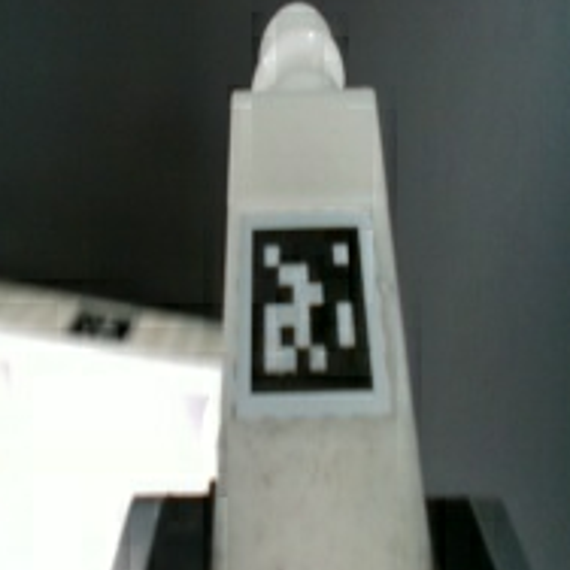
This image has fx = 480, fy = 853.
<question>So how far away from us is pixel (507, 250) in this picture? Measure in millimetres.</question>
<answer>Roughly 210 millimetres</answer>
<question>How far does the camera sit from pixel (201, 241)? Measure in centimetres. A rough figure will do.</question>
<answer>Roughly 20 centimetres</answer>
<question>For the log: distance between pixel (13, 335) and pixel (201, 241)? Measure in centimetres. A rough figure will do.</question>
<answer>Roughly 7 centimetres</answer>
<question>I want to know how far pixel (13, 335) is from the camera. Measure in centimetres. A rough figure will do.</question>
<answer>Roughly 17 centimetres</answer>
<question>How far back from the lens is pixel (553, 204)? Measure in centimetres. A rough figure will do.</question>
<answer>Roughly 21 centimetres</answer>
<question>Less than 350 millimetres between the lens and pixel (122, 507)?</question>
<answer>Yes</answer>
